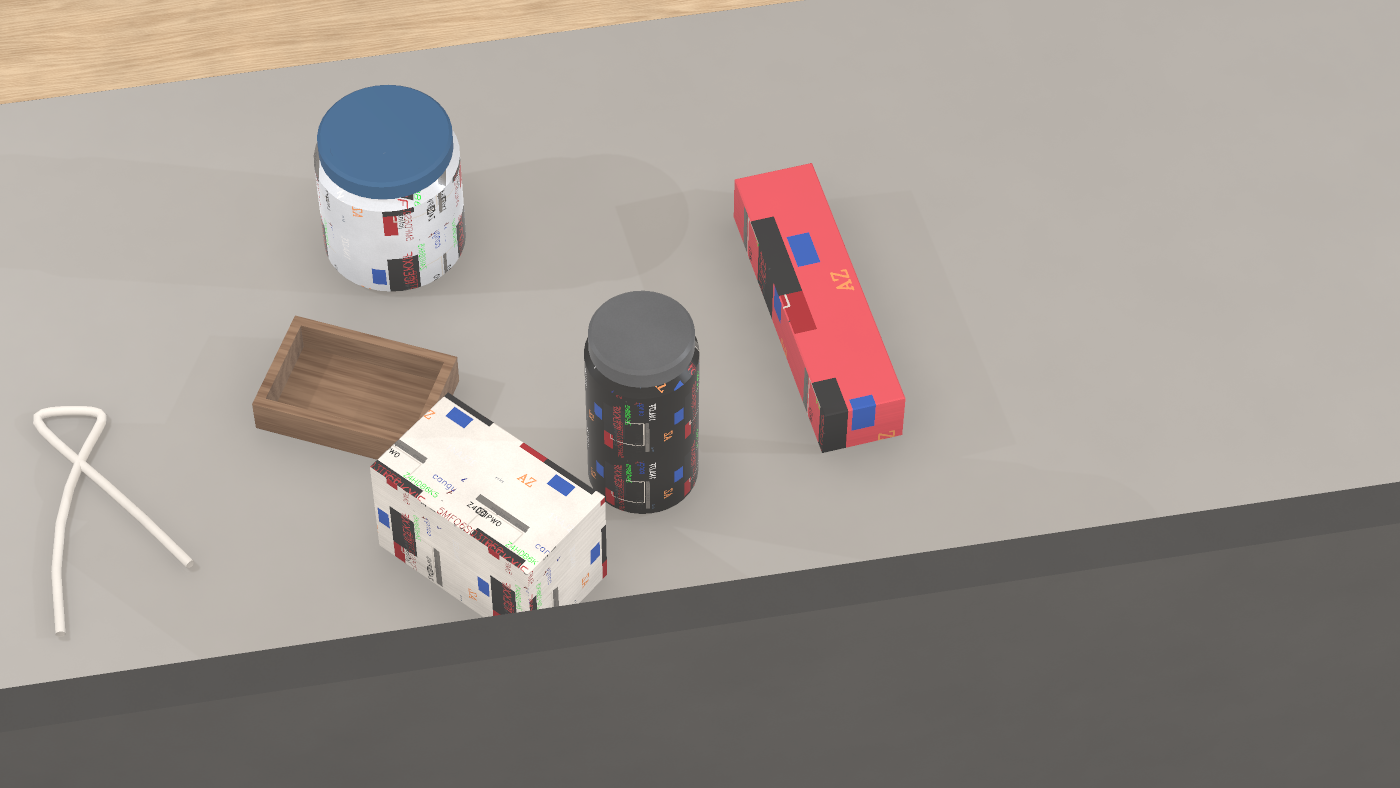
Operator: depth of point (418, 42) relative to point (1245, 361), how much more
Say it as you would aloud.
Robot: One hundred fourteen centimetres.
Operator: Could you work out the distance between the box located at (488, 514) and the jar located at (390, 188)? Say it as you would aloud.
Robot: Twenty-three centimetres.
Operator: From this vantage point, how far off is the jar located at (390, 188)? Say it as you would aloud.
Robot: Two hundred one centimetres.
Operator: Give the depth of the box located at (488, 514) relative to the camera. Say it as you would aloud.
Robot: One hundred ninety centimetres.
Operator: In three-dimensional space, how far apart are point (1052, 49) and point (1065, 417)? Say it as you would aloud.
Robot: Twenty-nine centimetres.
